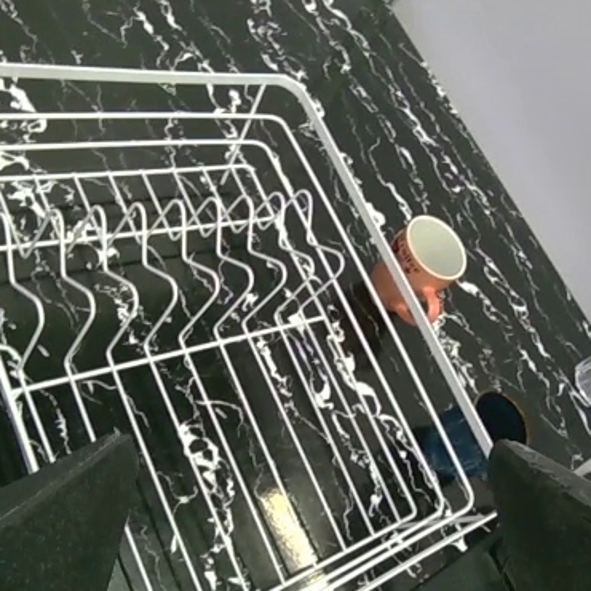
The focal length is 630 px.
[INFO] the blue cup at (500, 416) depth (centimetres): 56.2
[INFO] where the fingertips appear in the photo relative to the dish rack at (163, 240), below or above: below
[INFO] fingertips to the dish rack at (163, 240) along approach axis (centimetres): 35.8
